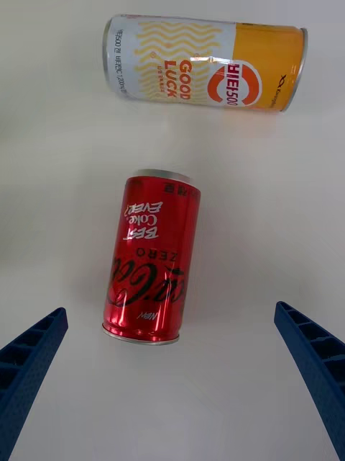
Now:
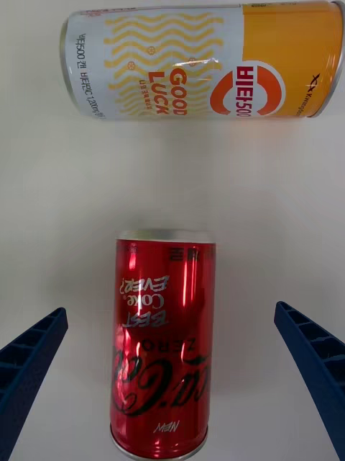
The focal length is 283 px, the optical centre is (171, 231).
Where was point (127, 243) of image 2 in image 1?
[135, 179]
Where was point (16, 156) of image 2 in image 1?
[53, 120]
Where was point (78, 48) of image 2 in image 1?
[117, 38]
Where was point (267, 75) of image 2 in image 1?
[249, 72]
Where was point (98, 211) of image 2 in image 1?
[112, 168]
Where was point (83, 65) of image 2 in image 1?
[118, 51]
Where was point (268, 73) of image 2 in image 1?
[250, 70]
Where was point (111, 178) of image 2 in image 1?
[125, 144]
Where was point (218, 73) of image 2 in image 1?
[215, 67]
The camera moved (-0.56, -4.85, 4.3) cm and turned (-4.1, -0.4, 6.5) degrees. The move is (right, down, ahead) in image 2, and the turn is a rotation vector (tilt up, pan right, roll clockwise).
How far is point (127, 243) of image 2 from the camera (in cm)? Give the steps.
Match in image 1: (135, 179)
Lens distortion: small
Corrected for the turn = (135, 179) rotated by (4.1, 0.4, -6.5) degrees = (130, 162)
Disparity in y = 162 - 243 = -81 px
Pixels from centre = 162 - 231 = -69 px
Depth = (focal length · move down - pixels from centre · move ahead) / disparity = (283 · (-4.85) - (-69) · 4.3) / (-81) = (-1372.55 - (-296.7)) / (-81) = -1075.85 / (-81) = 13.3 cm
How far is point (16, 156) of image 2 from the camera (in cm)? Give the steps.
Match in image 1: (53, 120)
Lens distortion: small
Corrected for the turn = (53, 120) rotated by (4.1, 0.4, -6.5) degrees = (39, 111)
Disparity in y = 111 - 156 = -45 px
Pixels from centre = 111 - 231 = -120 px
Depth = (focal length · move down - pixels from centre · move ahead) / disparity = (283 · (-4.85) - (-120) · 4.3) / (-45) = (-1372.55 - (-516)) / (-45) = -856.55 / (-45) = 19.0 cm
